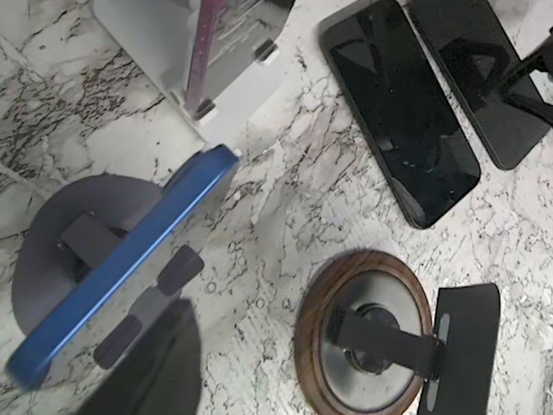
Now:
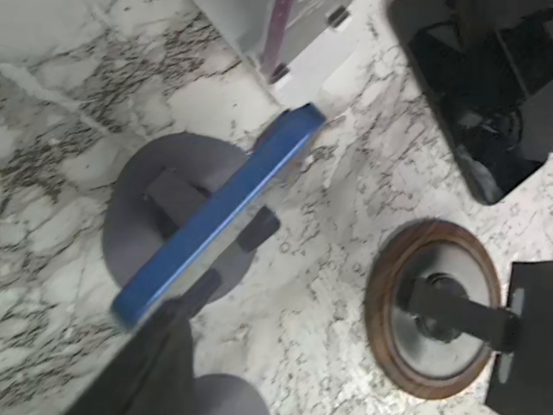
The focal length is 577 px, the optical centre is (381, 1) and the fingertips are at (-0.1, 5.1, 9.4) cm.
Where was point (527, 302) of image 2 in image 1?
[452, 328]
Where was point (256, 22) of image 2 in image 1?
[178, 59]
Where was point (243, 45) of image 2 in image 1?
[166, 82]
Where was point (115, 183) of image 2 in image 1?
[26, 231]
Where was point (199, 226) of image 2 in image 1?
[110, 268]
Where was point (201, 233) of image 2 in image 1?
[113, 274]
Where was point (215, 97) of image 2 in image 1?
[136, 136]
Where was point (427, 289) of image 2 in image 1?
[357, 320]
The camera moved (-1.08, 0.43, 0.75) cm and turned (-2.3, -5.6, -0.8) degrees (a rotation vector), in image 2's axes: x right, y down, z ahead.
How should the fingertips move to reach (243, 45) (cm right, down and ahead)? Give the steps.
Same point in image 1: (166, 82)
Lens distortion: small
Corrected for the turn = (166, 82) rotated by (2.3, 5.6, 0.8) degrees = (228, 54)
Parallax in x = 228 - 243 = -15 px
Pixels from centre = 228 - 381 = -153 px
Depth = (focal length × move right - pixels from centre × move ahead) / parallax = (577 × (-1.08) - (-153) × 0.75) / (-15) = (-623.16 - (-114.75)) / (-15) = -508.41 / (-15) = 33.9 cm
Right of the camera ≈ -8.1 cm
Down from the camera ≈ 2.4 cm
Offset = (right, down, depth) - fingertips = (-8.1, 2.4, 33.9) - (-0.1, 5.1, 9.4) = (-8.0, -2.7, 24.5) cm
Between the fingers? no
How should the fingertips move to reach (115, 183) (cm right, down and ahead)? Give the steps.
Same point in image 1: (26, 231)
Lens distortion: small, but non-square pixels can throw off triangulation
Depth by eye ≈ 30.6 cm
Right of the camera ≈ -14.2 cm
Down from the camera ≈ 9.0 cm
Offset = (right, down, depth) - fingertips = (-14.2, 9.0, 30.6) - (-0.1, 5.1, 9.4) = (-14.1, 3.9, 21.2) cm
Between the fingers? no
